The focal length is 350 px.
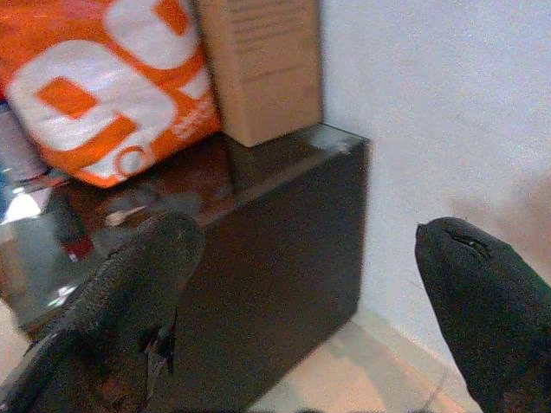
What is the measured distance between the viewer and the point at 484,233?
8.3 cm

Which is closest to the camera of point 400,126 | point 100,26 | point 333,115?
point 100,26

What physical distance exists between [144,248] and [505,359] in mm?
76

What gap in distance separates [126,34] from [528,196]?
62.9cm

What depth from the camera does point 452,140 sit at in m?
0.543

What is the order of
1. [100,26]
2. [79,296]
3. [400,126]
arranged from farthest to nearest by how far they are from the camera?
[400,126] → [100,26] → [79,296]

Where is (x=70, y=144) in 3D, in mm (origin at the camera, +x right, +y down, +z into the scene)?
(-317, -96, 545)

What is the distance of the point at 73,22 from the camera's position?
47.8 cm

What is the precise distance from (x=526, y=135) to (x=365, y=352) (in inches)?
25.79

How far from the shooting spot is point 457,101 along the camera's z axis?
50.8 centimetres

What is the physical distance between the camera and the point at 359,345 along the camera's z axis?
3.005ft

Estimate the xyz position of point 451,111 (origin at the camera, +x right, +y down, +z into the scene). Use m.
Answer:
(0.265, -0.143, 0.522)

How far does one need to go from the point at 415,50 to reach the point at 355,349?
72.0 cm

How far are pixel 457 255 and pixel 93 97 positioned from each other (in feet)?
1.877

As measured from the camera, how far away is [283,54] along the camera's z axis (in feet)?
1.997

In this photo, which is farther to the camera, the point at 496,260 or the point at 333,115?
the point at 333,115

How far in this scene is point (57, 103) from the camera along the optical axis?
20.15 inches

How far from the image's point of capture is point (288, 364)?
33.47 inches

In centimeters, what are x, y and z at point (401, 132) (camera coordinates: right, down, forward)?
(22.1, -12.8, 61.0)

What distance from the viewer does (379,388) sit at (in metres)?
0.834

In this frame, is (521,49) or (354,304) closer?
(521,49)

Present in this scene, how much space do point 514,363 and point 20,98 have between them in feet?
2.088

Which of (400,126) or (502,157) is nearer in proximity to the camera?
(502,157)
